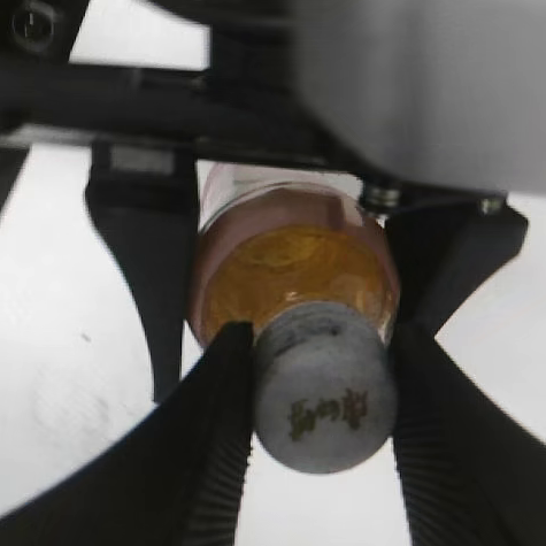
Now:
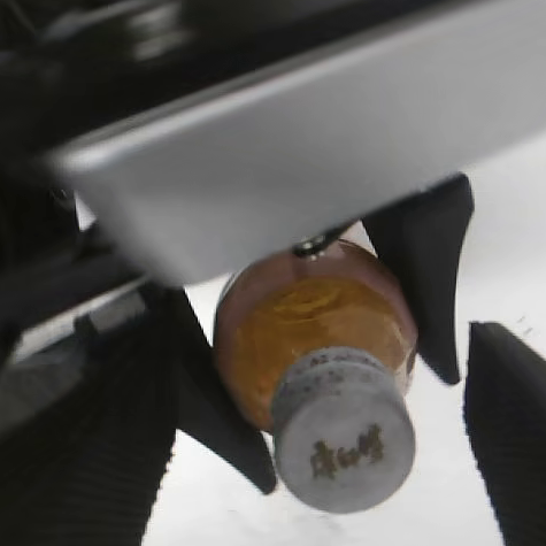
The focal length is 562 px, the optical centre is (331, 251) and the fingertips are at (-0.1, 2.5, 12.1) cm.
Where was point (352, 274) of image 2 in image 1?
[375, 249]
